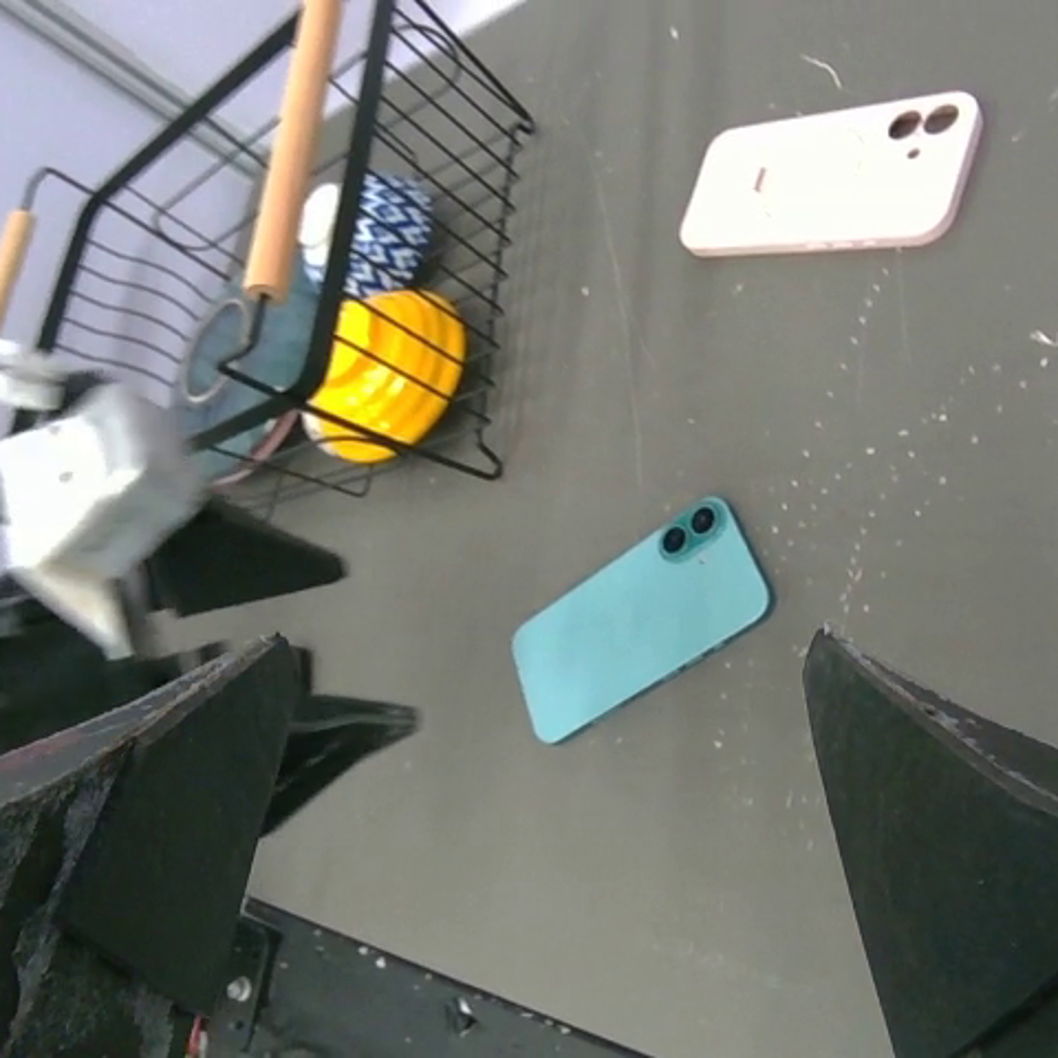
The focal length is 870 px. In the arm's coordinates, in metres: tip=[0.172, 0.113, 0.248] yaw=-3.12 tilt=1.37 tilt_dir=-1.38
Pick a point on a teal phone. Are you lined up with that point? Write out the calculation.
Teal phone: at (686, 589)
Going straight down, the gripper lands at: (959, 803)
Offset right in the picture ≈ -0.107 m
Offset up in the picture ≈ 0.108 m
Picture right, in the arm's axes = (cos(yaw), sin(yaw)) = (cos(-3.12), sin(-3.12)) = (-1.000, -0.022)
Picture up, in the arm's axes = (-sin(yaw), cos(yaw)) = (0.022, -1.000)
Move = offset right × picture right + offset up × picture up = -0.107 × (-1.000, -0.022) + 0.108 × (0.022, -1.000) = (0.109, -0.106) m
New position = tip + move = (0.172, 0.113) + (0.109, -0.106) = (0.281, 0.007) m
Distance to move = √(0.109² + (-0.106)²) = 0.152 m
Lined up (within 0.02 m)? 0.152 ≥ 0.02, so no
